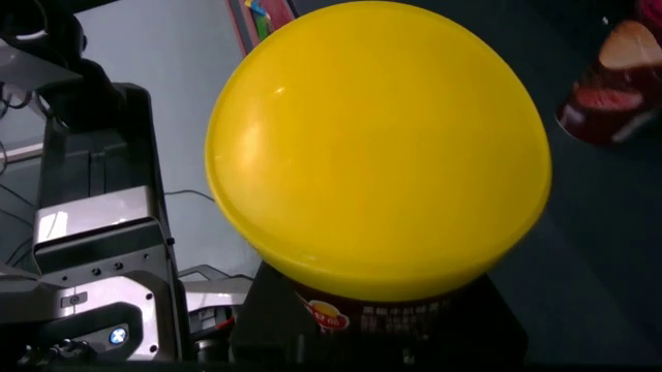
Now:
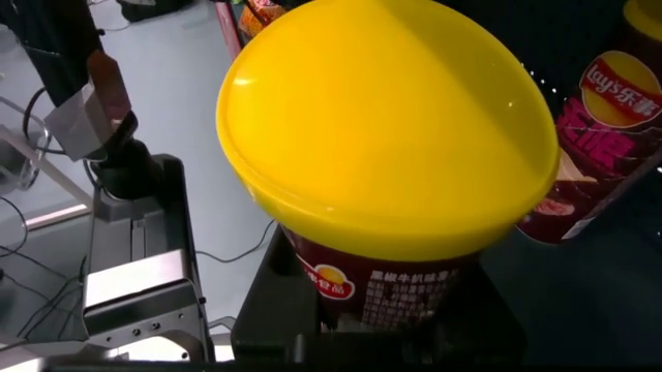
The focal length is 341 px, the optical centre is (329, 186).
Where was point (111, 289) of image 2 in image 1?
[65, 226]
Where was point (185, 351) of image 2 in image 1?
[150, 292]
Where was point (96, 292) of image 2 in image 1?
[49, 229]
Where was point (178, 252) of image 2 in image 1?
[143, 189]
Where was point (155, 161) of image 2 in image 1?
[116, 89]
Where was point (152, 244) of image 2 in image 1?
[113, 179]
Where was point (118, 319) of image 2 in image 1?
[75, 258]
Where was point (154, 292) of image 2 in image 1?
[115, 231]
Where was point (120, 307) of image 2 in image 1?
[77, 245]
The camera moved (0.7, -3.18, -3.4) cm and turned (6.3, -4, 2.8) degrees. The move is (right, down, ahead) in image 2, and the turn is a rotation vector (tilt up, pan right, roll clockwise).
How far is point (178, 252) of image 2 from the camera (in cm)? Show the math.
In image 1: (143, 189)
Lens distortion: small
Corrected for the turn = (143, 189) rotated by (-6.3, 4, -2.8) degrees = (173, 234)
Parallax in y = 234 - 252 = -18 px
Pixels from centre = 234 - 186 = 48 px
Depth = (focal length * move down - pixels from centre * move ahead) / parallax = (341 * (-3.18) - 48 * (-3.4)) / (-18) = (-1084.38 - (-163.2)) / (-18) = -921.18 / (-18) = 51.2 cm
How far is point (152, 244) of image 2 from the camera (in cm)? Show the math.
In image 1: (113, 179)
Lens distortion: small
Corrected for the turn = (113, 179) rotated by (-6.3, 4, -2.8) degrees = (145, 226)
Parallax in y = 226 - 244 = -18 px
Pixels from centre = 226 - 186 = 40 px
Depth = (focal length * move down - pixels from centre * move ahead) / parallax = (341 * (-3.18) - 40 * (-3.4)) / (-18) = (-1084.38 - (-136)) / (-18) = -948.38 / (-18) = 52.7 cm
